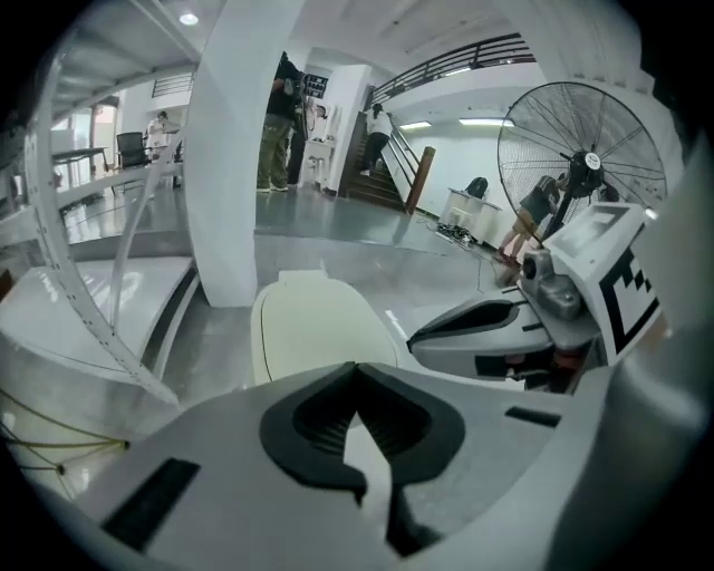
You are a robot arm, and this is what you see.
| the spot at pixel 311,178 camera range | 333.5 centimetres. |
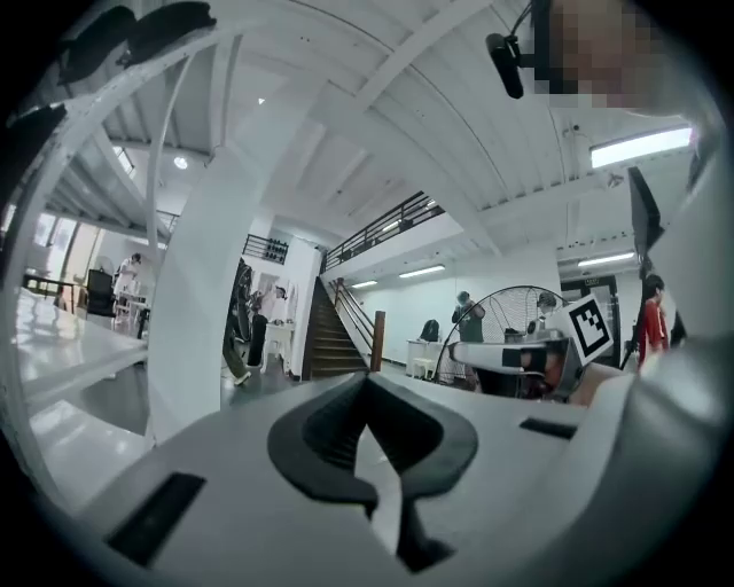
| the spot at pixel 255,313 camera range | 269.4 centimetres. |
